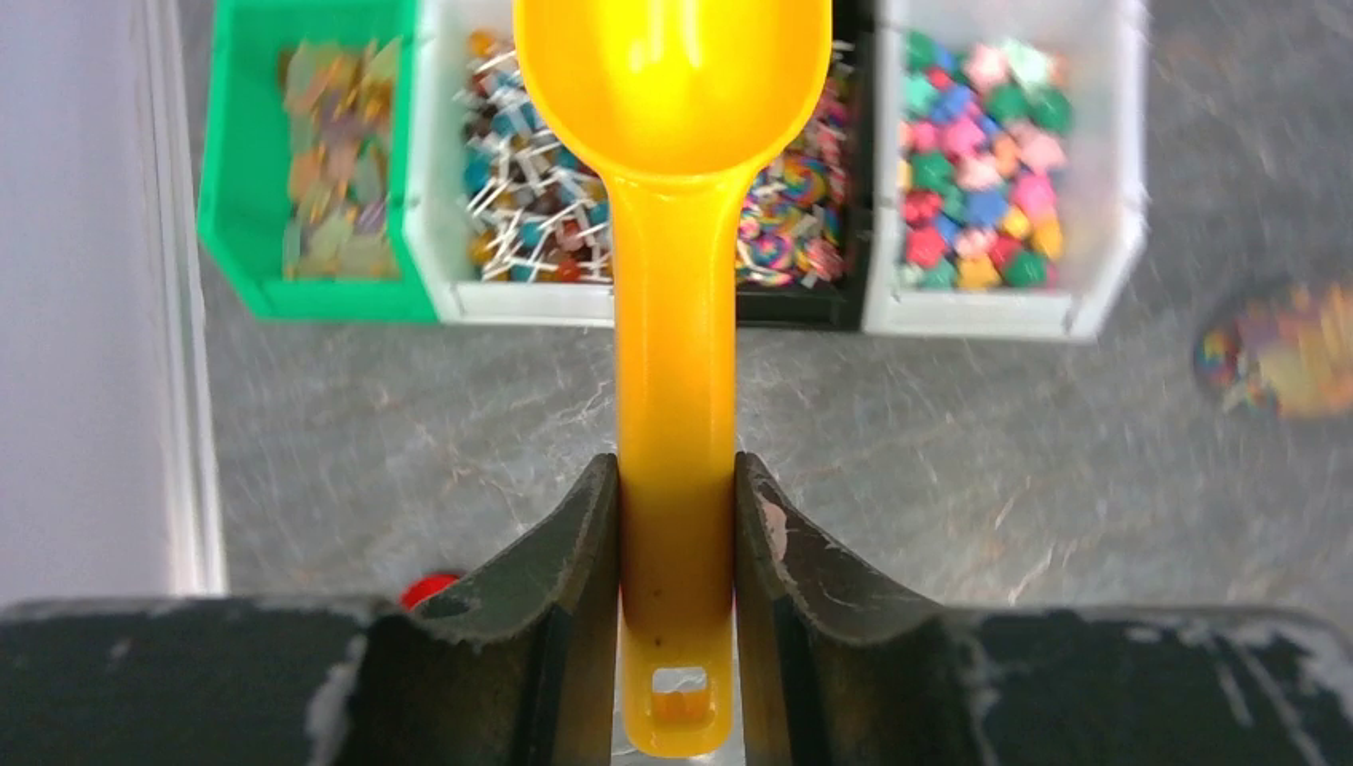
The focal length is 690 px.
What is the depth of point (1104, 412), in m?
0.39
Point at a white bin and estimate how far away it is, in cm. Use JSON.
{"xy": [1092, 31], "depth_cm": 34.6}
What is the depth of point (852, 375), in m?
0.40
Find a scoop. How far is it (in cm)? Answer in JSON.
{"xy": [674, 83], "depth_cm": 13.0}
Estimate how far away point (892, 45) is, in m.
0.34
